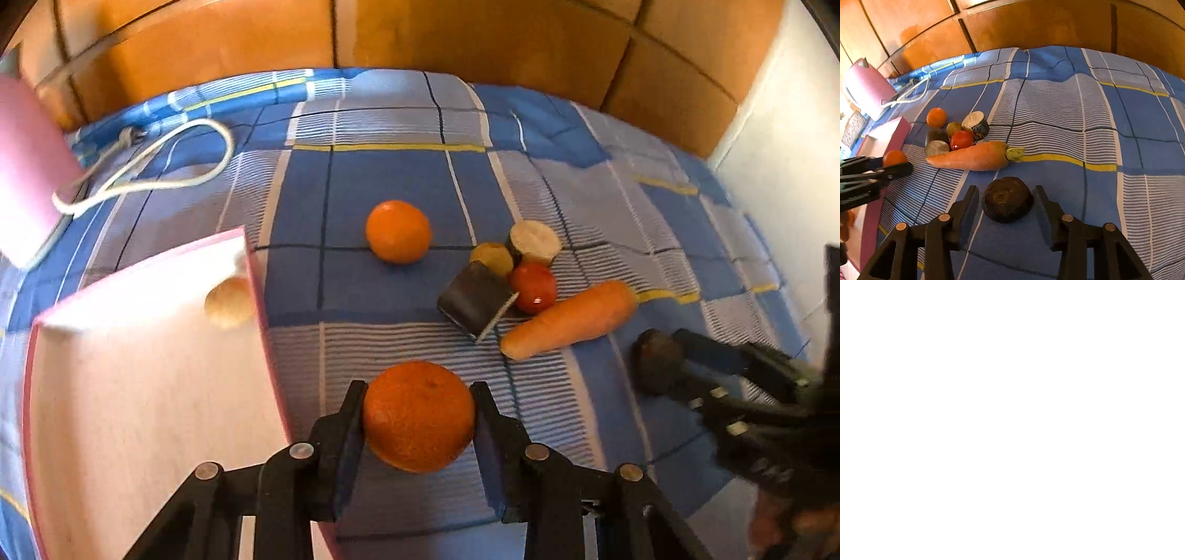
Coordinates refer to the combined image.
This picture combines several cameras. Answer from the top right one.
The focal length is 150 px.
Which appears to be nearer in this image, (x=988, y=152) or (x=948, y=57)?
(x=988, y=152)

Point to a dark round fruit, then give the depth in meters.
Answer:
[1007, 199], 0.115 meters

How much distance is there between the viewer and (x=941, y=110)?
223 millimetres

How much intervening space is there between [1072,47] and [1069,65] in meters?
0.107

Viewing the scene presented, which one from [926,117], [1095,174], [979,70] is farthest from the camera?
[979,70]

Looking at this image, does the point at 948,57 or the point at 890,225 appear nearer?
the point at 890,225

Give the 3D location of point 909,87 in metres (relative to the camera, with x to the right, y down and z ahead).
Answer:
(-0.377, -0.203, 0.442)

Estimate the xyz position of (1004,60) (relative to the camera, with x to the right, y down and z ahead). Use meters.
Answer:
(-0.015, -0.169, 0.285)

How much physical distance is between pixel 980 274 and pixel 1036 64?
0.321 metres

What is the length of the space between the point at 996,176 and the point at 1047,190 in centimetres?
5.6

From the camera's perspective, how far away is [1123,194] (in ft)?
0.353

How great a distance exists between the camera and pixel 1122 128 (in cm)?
15.3

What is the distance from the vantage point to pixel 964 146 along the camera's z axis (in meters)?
0.173

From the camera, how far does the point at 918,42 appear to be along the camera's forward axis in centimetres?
35.0

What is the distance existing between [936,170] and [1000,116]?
0.379 ft

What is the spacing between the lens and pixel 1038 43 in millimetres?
327

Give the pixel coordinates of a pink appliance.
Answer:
(867, 88)

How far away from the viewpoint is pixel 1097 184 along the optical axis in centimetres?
11.9

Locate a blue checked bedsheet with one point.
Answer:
(1081, 115)

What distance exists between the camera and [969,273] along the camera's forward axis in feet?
0.298
